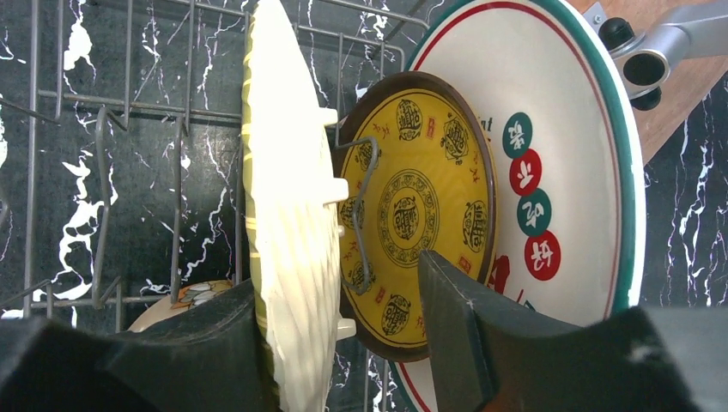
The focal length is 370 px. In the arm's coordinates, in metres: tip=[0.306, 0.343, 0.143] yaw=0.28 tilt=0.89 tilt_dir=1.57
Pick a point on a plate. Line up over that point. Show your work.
Plate: pixel (428, 209)
Going straight down, the gripper lands at: (303, 232)
Error right in the image ≈ 0.047 m
Error up in the image ≈ 0.018 m
Image right, in the arm's axes = (cos(yaw), sin(yaw)) = (cos(0.28), sin(0.28)) = (0.961, 0.276)
Image up, in the arm's axes = (-sin(yaw), cos(yaw)) = (-0.276, 0.961)
Move = error right * image right + error up * image up = 0.047 * (0.961, 0.276) + 0.018 * (-0.276, 0.961) = (0.040, 0.030) m
Goal = tip + move = (0.306, 0.343) + (0.040, 0.030) = (0.346, 0.373) m
Distance to move = sqrt(0.040^2 + 0.030^2) = 0.050 m
Lined up to begin with (within 0.02 m)? 0.050 >= 0.02, so no
